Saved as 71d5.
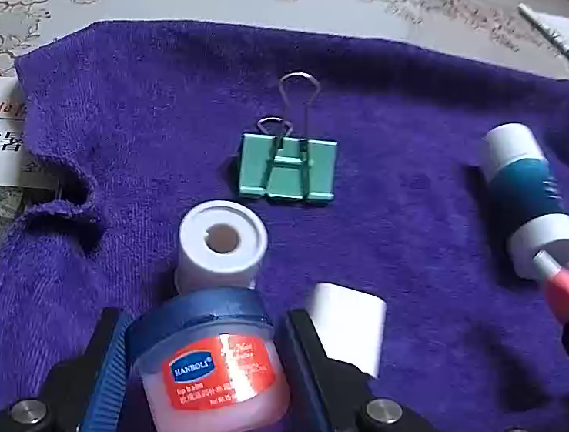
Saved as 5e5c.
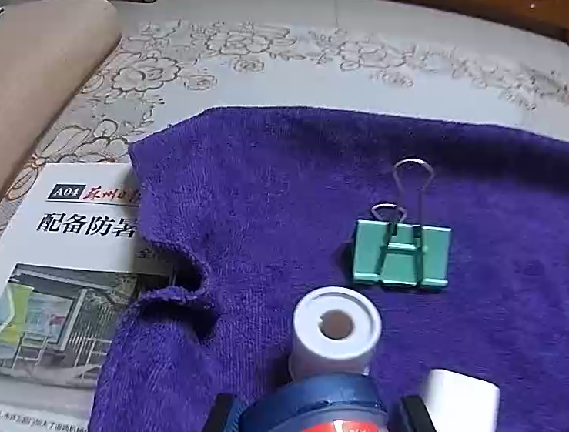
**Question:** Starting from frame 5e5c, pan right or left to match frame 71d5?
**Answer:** right

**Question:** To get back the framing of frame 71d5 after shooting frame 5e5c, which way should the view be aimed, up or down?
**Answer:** down

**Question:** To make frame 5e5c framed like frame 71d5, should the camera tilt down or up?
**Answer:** down

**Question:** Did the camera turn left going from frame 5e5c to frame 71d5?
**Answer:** no

